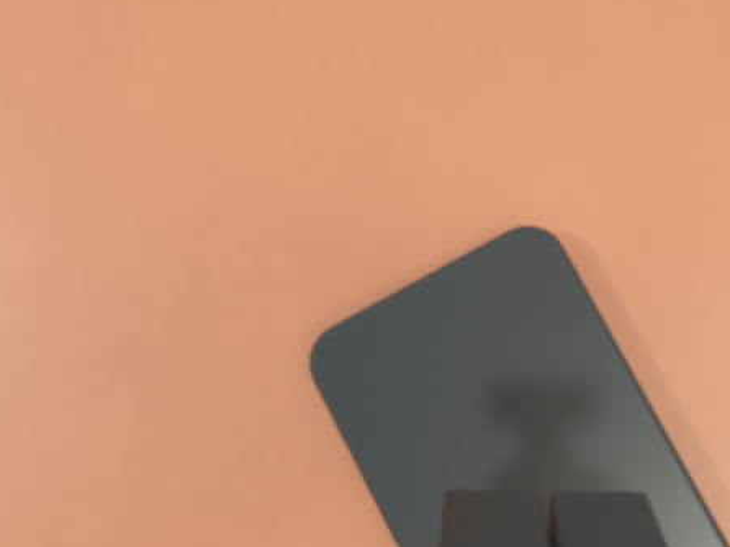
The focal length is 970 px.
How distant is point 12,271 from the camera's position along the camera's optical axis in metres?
0.288

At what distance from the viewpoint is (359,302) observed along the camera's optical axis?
0.881ft

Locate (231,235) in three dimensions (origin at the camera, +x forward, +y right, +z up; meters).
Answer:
(0.278, -0.037, 0.011)

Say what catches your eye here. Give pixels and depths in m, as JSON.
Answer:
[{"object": "phone", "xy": [544, 418], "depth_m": 0.247}]

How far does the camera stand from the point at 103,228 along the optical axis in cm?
28.5

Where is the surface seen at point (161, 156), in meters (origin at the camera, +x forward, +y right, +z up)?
(0.284, -0.058, 0.033)

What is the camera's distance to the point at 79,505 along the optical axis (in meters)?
0.275

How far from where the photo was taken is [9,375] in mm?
284

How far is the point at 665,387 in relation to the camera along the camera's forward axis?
25.1 cm

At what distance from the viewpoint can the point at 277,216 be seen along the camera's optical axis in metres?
0.276

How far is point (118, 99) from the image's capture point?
289 millimetres

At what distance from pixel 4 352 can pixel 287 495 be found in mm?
92
